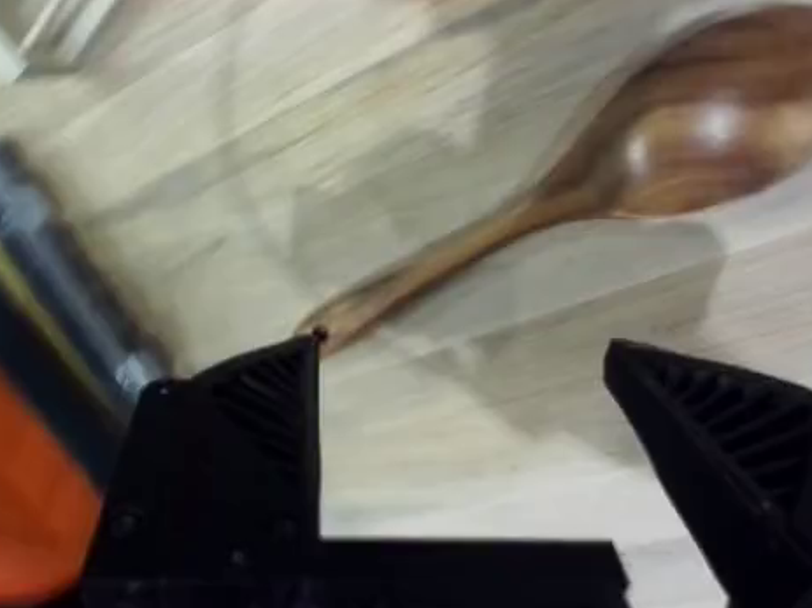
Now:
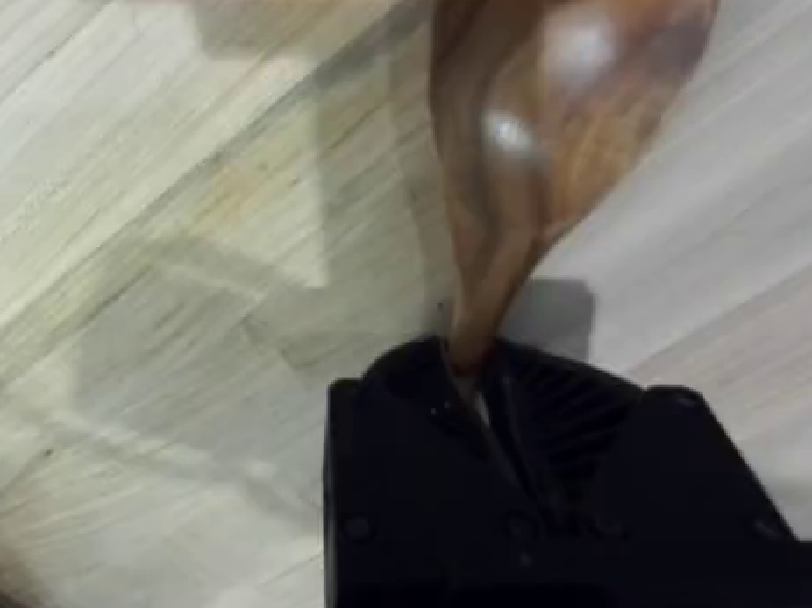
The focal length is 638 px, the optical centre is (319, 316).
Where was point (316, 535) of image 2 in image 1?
[377, 356]
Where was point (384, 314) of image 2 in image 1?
[465, 198]
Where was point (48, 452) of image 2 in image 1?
[219, 244]
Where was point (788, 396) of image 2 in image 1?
[759, 341]
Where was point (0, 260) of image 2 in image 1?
[231, 103]
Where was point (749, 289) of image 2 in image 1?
[741, 244]
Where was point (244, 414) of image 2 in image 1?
[352, 249]
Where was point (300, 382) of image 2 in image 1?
[395, 235]
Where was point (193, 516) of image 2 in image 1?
[298, 317]
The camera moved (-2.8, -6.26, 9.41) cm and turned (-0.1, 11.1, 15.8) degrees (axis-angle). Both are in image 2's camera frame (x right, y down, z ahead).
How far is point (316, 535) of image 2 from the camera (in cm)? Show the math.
Match in image 1: (377, 356)
Lens distortion: small
Corrected for the turn = (377, 356) rotated by (0.1, -11.1, -15.8) degrees = (263, 355)
Shift in y = 355 - 535 = -180 px
Pixels from centre = 355 - 316 = 39 px
Depth = (focal length * move down - pixels from centre * move ahead) / shift = (638 * (-6.26) - 39 * 9.41) / (-180) = (-3993.88 - 366.99) / (-180) = -4360.87 / (-180) = 24.2 cm
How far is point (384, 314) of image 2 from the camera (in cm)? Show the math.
Match in image 1: (465, 198)
Lens distortion: small
Corrected for the turn = (465, 198) rotated by (0.1, -11.1, -15.8) degrees = (304, 181)
Shift in y = 181 - 314 = -133 px
Pixels from centre = 181 - 316 = -135 px
Depth = (focal length * move down - pixels from centre * move ahead) / shift = (638 * (-6.26) - (-135) * 9.41) / (-133) = (-3993.88 - (-1270.35)) / (-133) = -2723.53 / (-133) = 20.5 cm
